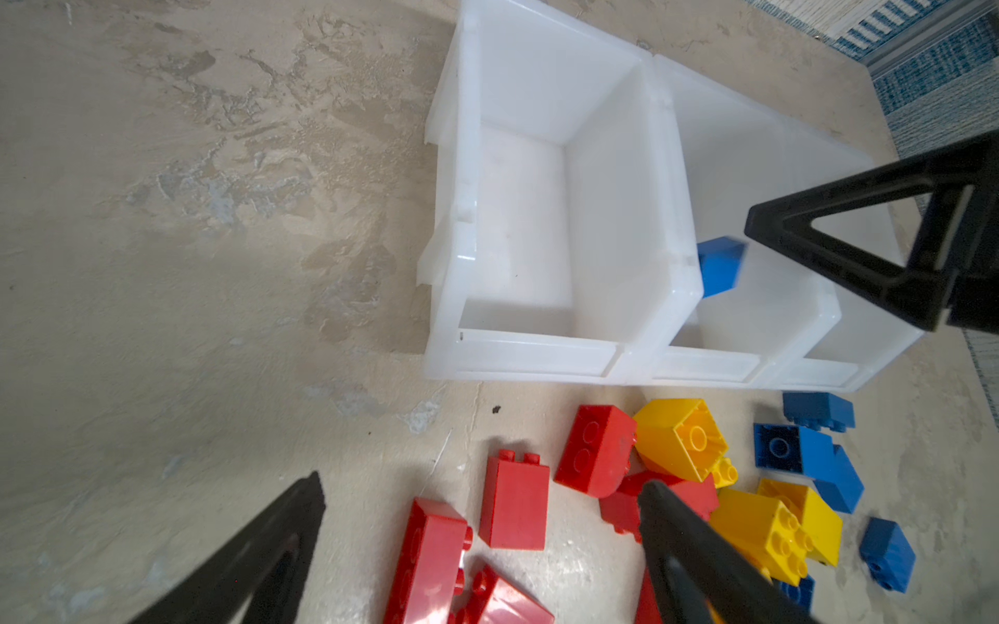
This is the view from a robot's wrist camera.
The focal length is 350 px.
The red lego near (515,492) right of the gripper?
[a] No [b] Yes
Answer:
[b]
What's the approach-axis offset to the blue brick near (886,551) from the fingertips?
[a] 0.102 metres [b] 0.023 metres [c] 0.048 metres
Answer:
[a]
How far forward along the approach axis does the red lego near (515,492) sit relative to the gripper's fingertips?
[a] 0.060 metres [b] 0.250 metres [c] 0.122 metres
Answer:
[a]
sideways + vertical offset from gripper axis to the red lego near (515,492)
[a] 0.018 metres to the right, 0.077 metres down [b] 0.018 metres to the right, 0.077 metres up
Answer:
[a]
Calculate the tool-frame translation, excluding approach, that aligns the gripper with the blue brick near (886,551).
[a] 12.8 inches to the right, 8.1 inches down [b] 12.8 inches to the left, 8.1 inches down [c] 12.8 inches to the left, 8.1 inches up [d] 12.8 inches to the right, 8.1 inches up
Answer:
[a]
